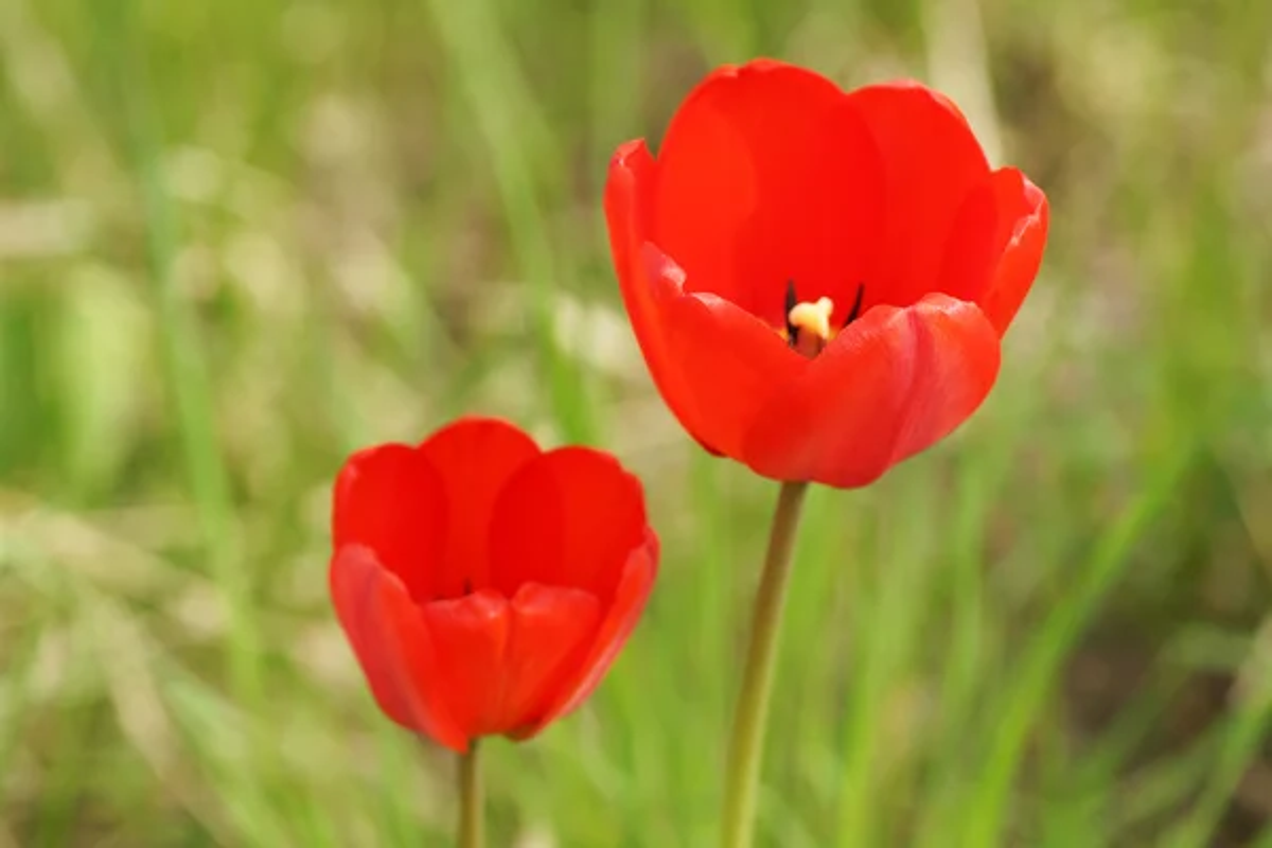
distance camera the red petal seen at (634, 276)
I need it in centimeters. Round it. 33 centimeters.
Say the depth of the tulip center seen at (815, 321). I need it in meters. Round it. The camera is 0.37 meters from the tulip center seen at (815, 321).
